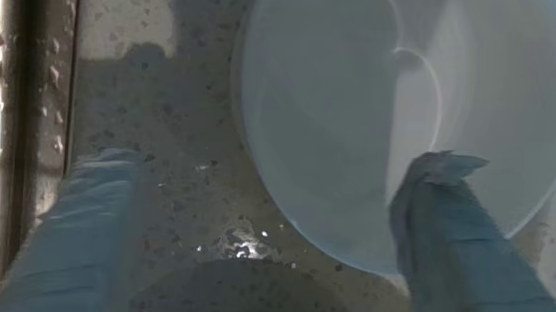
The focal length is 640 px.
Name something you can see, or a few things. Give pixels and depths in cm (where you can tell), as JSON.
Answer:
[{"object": "white bowl", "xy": [365, 24]}, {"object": "bench", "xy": [166, 104], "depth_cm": 20.6}]

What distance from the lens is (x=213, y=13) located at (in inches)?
8.23

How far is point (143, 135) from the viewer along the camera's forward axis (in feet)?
0.668

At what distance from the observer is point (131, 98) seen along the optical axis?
201 mm

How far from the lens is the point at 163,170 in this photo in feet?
0.685

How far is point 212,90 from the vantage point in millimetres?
213

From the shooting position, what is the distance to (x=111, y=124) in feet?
0.652

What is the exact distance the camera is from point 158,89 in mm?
204

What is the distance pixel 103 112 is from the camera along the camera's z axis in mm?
198
